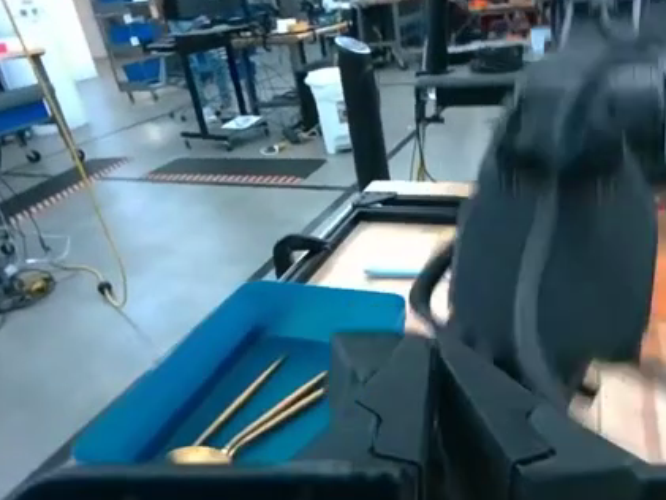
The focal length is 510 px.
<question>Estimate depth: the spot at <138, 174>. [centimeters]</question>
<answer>426 cm.</answer>
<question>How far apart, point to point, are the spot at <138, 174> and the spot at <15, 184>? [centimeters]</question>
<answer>94 cm.</answer>
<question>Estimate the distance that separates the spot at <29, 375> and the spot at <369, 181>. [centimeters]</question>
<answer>154 cm.</answer>
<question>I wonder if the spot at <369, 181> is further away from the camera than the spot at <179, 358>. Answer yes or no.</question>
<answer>Yes.</answer>
